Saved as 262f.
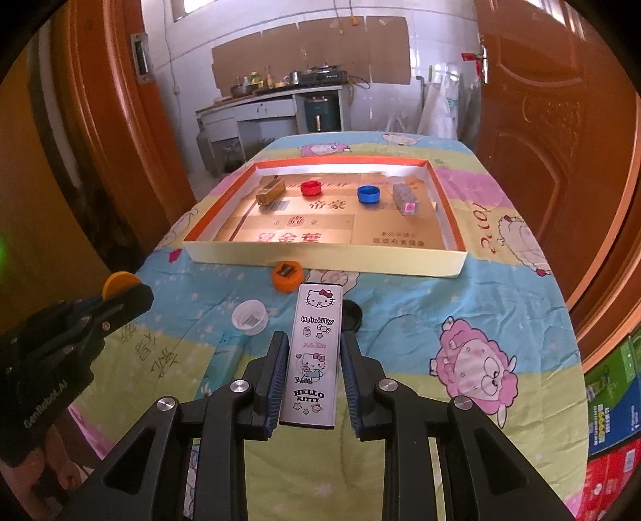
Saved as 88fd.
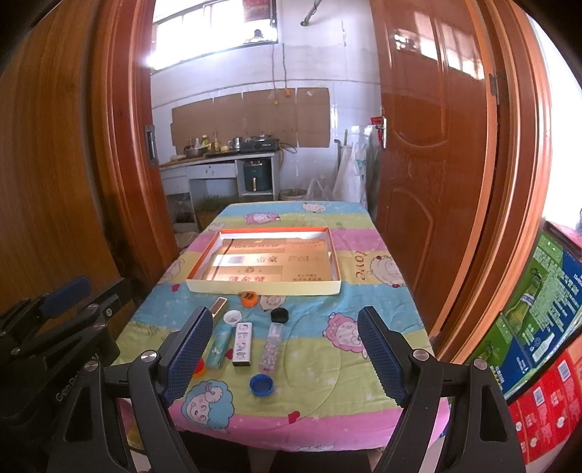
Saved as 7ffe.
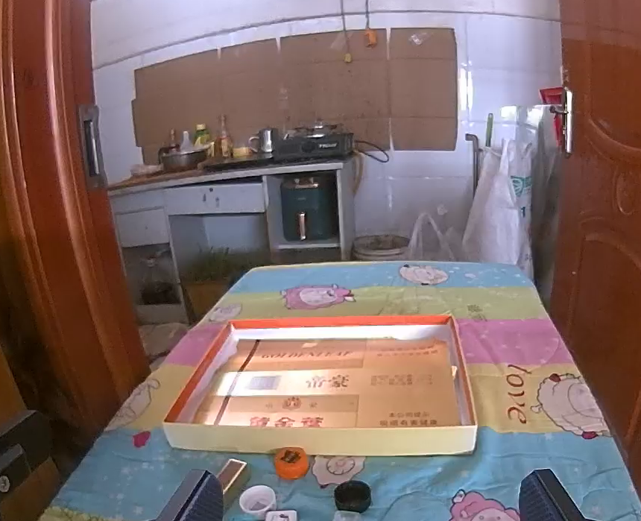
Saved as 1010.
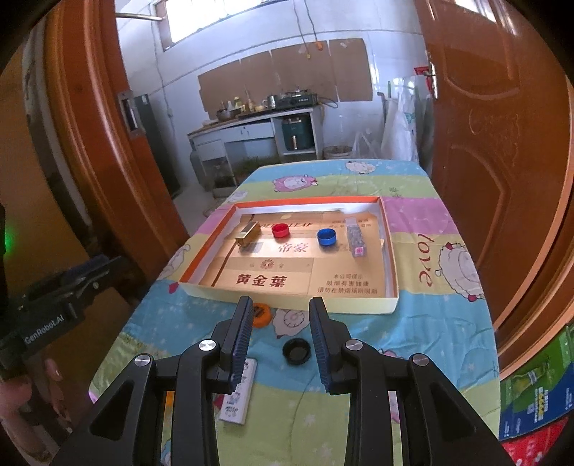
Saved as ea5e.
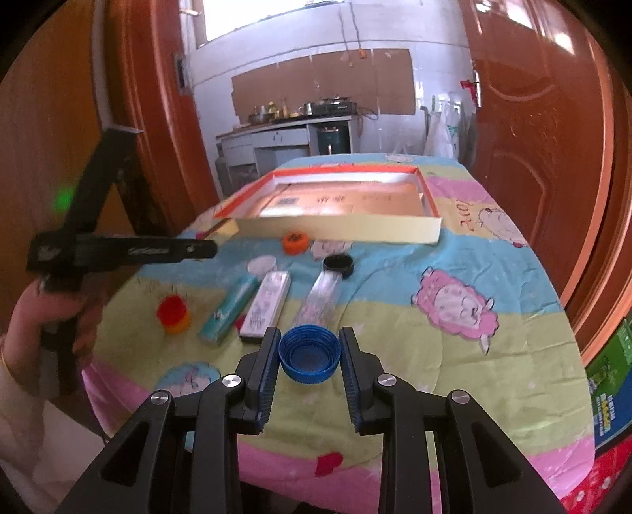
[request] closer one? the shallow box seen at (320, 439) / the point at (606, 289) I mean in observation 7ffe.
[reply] the shallow box seen at (320, 439)
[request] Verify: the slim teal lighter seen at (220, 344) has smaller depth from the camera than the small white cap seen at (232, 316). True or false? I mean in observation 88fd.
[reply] true
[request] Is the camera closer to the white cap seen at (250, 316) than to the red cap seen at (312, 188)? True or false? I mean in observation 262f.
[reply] true
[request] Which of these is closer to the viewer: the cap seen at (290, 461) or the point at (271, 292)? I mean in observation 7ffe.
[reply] the cap seen at (290, 461)
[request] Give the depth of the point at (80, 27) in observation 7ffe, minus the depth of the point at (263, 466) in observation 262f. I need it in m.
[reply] 0.312 m
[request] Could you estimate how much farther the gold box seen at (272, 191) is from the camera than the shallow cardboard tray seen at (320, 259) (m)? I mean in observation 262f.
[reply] 0.105 m
